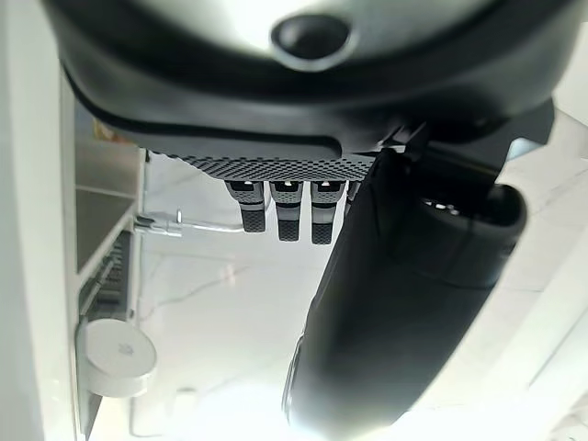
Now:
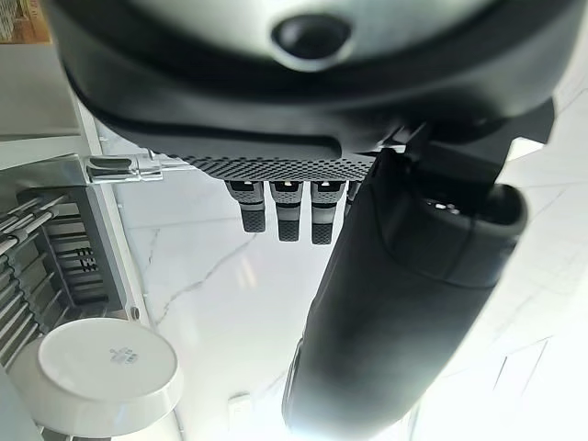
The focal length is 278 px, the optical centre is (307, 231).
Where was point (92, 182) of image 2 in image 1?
[134, 230]
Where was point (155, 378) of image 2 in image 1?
[142, 368]
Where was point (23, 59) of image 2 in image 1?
[114, 150]
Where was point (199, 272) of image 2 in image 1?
[184, 290]
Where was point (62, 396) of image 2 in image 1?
[91, 367]
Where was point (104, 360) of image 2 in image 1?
[114, 349]
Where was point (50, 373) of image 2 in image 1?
[86, 352]
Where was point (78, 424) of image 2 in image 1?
[95, 385]
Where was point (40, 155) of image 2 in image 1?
[117, 228]
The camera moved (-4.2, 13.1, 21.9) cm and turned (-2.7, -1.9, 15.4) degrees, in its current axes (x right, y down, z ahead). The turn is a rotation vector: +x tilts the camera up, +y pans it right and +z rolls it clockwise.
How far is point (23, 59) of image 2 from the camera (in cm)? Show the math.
In image 1: (114, 150)
Lens distortion: too large to triangulate
Estimated depth ≈ 33.1 cm
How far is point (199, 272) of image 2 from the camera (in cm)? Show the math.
In image 1: (184, 290)
Lens distortion: small
With the camera's turn undone = (184, 290) rotated by (2.7, 1.9, -15.4) degrees = (214, 304)
Shift in y = 304 − 272 = 32 px
Pixels from centre = 304 − 231 = 73 px
Depth = (focal length × move down − pixels from centre × move ahead) / shift = (278 × 13.1 − 73 × 21.9) / 32 = (3641.8 − 1598.7) / 32 = 2043.1 / 32 = 63.8 cm
